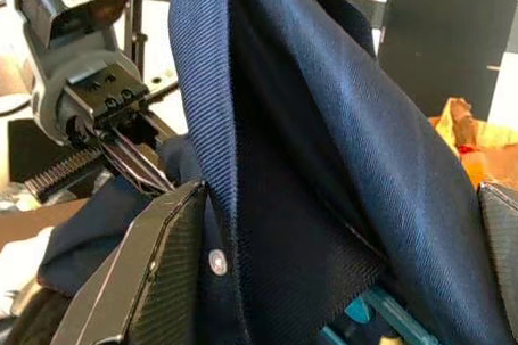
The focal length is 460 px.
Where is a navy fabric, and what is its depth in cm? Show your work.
Position in the image: (333, 178)
Opposite edges: (220, 220), (447, 149)
Apparent size = √((447 - 220)² + (220 - 149)²) = 238 px
True size ≈ 5.5 cm
Distance from the camera = focal length · true size / apparent size = 460 · 5.5 / 238 = 10.6 cm
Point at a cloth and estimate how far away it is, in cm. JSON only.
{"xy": [8, 273], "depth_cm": 46.4}
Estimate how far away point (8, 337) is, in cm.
39.4
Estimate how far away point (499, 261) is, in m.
0.092
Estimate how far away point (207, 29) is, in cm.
10.0
